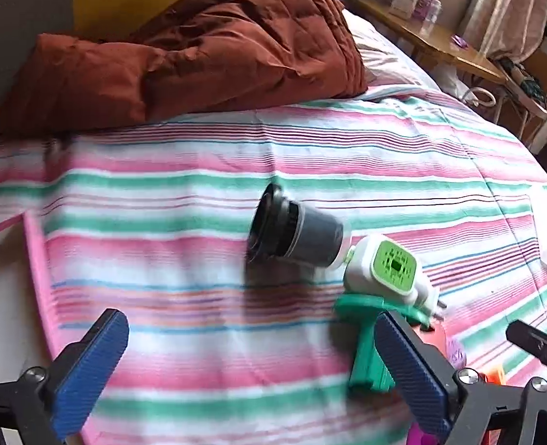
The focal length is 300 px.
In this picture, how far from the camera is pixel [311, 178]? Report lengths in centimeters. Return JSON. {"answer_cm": 28.6}
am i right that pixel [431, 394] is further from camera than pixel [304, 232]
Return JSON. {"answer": false}
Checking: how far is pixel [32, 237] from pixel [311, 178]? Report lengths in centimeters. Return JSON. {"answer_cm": 24.7}
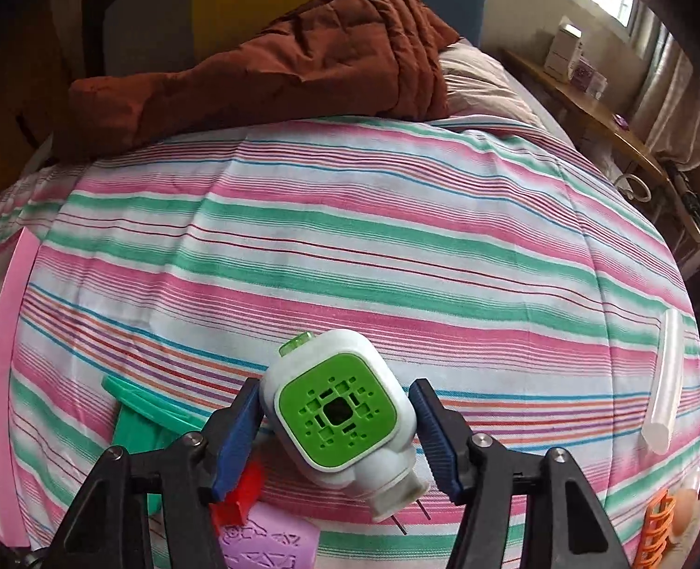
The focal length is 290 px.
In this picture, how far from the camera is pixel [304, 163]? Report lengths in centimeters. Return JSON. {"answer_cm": 21.0}
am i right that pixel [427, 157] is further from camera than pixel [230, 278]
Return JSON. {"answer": true}
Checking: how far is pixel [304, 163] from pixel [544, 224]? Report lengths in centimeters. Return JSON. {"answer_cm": 20.6}
